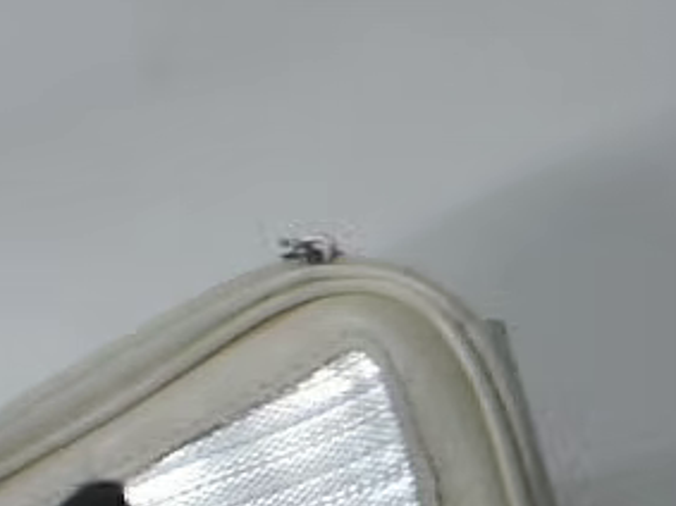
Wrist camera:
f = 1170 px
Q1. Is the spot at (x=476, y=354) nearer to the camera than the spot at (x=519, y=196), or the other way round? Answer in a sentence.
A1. Of the spot at (x=519, y=196) and the spot at (x=476, y=354), the shallower in depth is the spot at (x=476, y=354).

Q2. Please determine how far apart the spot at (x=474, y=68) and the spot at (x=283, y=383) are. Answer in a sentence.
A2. A string stretched from the spot at (x=474, y=68) to the spot at (x=283, y=383) would measure 23.2 cm.

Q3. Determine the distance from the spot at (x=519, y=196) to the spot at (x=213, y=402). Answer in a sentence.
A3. Measured in 3D, the distance from the spot at (x=519, y=196) to the spot at (x=213, y=402) is 19.7 cm.

